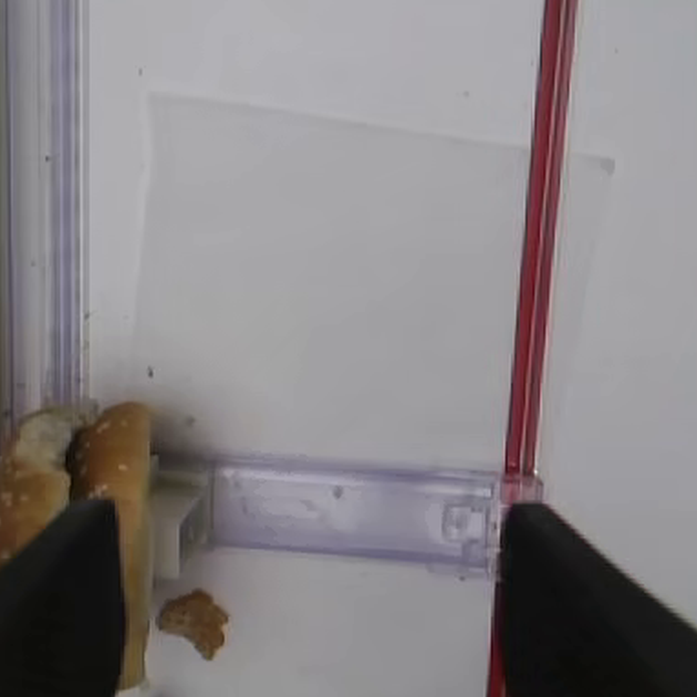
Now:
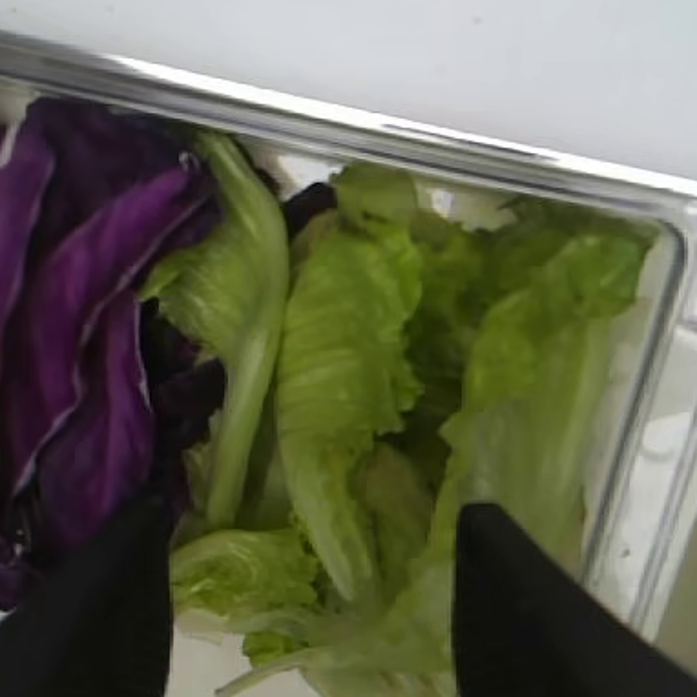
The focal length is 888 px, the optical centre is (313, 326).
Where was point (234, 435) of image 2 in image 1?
out of view
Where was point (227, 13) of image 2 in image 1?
out of view
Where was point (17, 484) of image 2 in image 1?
out of view
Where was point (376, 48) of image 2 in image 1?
out of view
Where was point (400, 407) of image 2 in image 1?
out of view
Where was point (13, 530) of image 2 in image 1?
out of view
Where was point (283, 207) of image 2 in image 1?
out of view
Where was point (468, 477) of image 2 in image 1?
out of view
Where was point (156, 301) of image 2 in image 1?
out of view
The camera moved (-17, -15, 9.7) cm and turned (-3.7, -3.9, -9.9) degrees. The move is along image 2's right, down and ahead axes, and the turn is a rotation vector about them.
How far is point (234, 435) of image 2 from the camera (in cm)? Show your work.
In image 1: out of view, so can't triangulate
Depth ≈ 19.1 cm
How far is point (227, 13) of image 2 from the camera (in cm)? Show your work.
In image 1: out of view, so can't triangulate
Depth ≈ 20.7 cm
